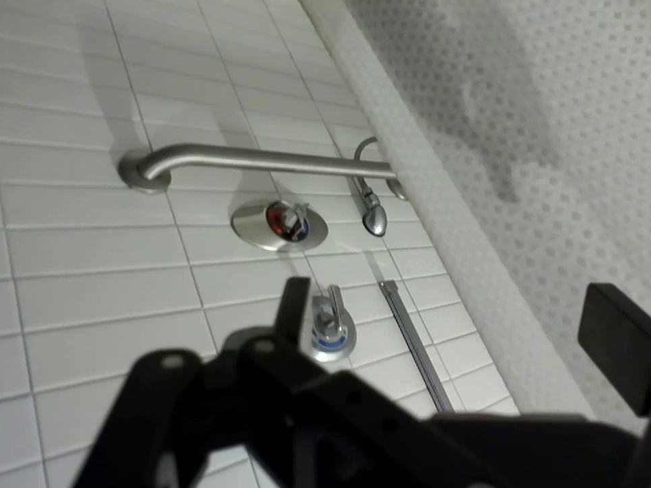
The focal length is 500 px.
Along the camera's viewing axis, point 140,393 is 97 millimeters out.
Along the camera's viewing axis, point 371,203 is 1101 millimeters out.
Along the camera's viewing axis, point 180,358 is 108 millimeters out.
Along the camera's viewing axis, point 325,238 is 979 millimeters out.
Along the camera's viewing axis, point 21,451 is 544 millimeters out.
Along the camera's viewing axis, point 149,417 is 90 millimeters out.
